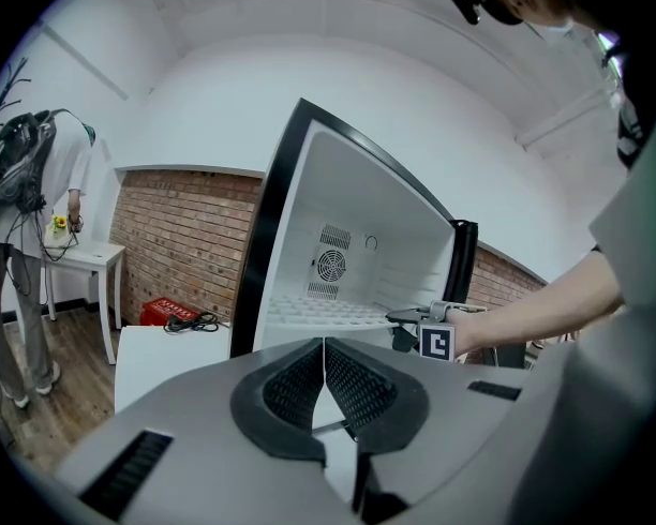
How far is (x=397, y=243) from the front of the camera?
1.446 ft

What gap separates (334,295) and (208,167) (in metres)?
1.00

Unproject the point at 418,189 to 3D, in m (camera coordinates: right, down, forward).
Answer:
(0.144, -0.117, 0.226)

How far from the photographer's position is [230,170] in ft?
2.45

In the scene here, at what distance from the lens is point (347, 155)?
0.572 ft

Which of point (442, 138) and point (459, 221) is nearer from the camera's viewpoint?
point (459, 221)

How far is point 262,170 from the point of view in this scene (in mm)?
724

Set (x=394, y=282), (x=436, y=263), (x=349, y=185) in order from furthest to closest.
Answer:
(x=394, y=282) → (x=436, y=263) → (x=349, y=185)

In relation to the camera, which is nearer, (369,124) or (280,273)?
(280,273)

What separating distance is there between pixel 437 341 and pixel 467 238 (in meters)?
0.25

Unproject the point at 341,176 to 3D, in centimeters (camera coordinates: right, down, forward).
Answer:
(2.0, -12.6, 22.0)

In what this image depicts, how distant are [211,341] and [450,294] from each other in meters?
0.63

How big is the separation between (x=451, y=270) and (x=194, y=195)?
4.407 feet

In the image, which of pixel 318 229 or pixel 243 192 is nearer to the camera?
pixel 318 229

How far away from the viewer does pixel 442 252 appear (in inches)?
12.97

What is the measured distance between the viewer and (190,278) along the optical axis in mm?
827

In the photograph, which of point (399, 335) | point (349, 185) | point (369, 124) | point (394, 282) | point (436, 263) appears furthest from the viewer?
point (369, 124)

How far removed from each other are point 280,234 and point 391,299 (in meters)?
0.38

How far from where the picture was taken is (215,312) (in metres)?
0.83

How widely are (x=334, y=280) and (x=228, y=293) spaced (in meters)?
0.73

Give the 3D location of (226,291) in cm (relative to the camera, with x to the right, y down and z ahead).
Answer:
(-58.3, 17.2, 83.2)

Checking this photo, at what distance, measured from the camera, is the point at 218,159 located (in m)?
0.70

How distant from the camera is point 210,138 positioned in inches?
27.39
